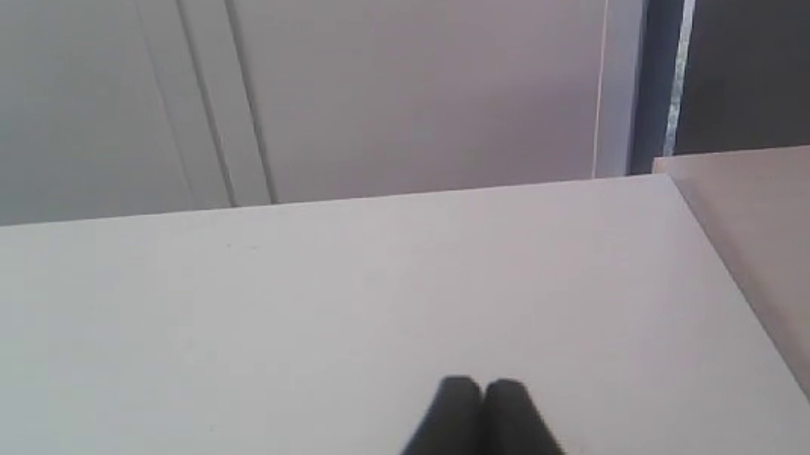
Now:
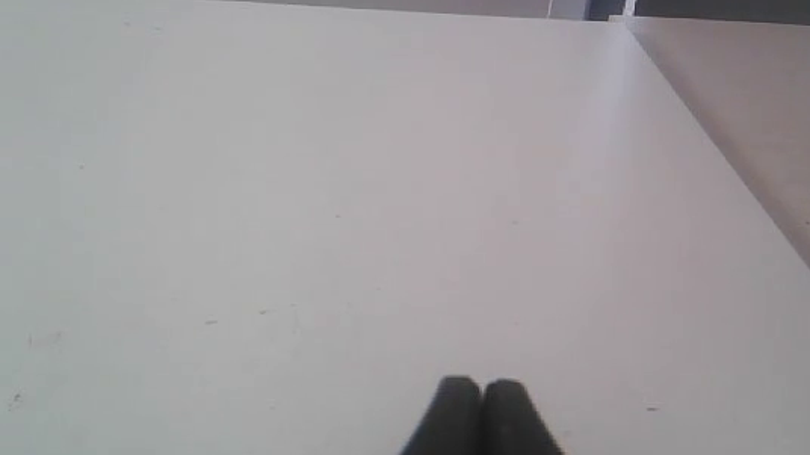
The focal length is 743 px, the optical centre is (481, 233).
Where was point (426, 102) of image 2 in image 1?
[496, 308]
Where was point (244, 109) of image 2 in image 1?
[339, 339]
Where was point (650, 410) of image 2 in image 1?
out of view
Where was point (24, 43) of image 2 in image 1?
[150, 282]
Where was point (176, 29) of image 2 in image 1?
[272, 247]
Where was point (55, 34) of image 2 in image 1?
[173, 268]
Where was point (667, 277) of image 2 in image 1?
out of view
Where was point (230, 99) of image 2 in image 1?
[327, 328]
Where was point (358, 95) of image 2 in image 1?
[435, 308]
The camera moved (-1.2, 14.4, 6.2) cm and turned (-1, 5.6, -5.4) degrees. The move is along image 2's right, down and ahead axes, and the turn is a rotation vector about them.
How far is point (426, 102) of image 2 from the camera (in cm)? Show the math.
In image 1: (496, 308)
Lens distortion: small
Corrected for the turn = (496, 308) rotated by (1, -5.6, 5.4) degrees = (417, 293)
Parallax in y = 293 - 102 = 191 px
Pixels from centre = 293 - 233 = 60 px
Depth = (focal length * move down - pixels from centre * move ahead) / parallax = (743 * 14.4 - 60 * 6.2) / 191 = (10699.2 - 372) / 191 = 10327.2 / 191 = 54.1 cm
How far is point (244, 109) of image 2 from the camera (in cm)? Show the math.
In image 1: (339, 339)
Lens distortion: small
Corrected for the turn = (339, 339) rotated by (1, -5.6, 5.4) degrees = (253, 311)
Parallax in y = 311 - 109 = 202 px
Pixels from centre = 311 - 233 = 78 px
Depth = (focal length * move down - pixels from centre * move ahead) / parallax = (743 * 14.4 - 78 * 6.2) / 202 = (10699.2 - 483.6) / 202 = 10215.6 / 202 = 50.6 cm
